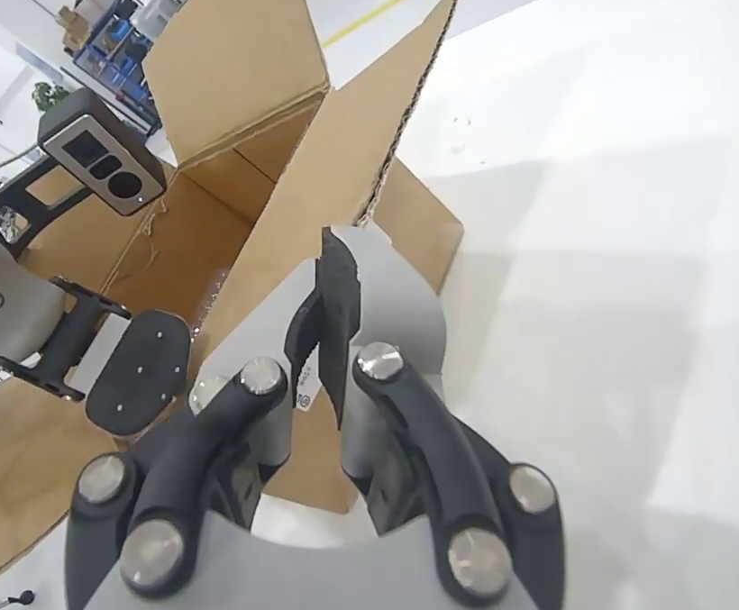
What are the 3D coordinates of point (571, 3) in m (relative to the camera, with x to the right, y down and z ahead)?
(0.188, -0.278, 0.383)

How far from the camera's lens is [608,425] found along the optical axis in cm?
22.9

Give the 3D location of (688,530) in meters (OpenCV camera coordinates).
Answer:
(0.133, 0.094, 0.192)

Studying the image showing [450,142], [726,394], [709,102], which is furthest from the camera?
[450,142]

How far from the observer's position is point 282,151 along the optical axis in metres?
0.330

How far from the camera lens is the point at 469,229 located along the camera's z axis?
0.349m

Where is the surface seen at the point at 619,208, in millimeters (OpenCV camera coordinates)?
(153, -59, 273)

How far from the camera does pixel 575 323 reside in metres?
0.262

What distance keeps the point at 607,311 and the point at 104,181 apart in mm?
288

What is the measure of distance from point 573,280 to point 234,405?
0.248 metres

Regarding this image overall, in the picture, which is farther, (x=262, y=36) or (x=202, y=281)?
(x=202, y=281)

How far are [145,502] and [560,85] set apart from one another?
1.315ft

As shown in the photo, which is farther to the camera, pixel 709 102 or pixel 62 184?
pixel 709 102

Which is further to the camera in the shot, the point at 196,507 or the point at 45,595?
the point at 45,595

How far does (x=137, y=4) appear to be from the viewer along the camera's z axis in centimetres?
478.5

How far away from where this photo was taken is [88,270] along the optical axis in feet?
1.247

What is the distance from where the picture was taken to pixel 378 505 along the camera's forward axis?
0.090 m

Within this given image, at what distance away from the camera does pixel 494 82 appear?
411 millimetres

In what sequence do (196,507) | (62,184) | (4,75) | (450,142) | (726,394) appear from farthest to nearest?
(4,75), (450,142), (62,184), (726,394), (196,507)

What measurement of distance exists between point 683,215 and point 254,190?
0.344 m

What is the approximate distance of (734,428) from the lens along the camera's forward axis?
0.196 m

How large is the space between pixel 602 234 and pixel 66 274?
1.434ft

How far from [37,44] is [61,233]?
21.885 feet
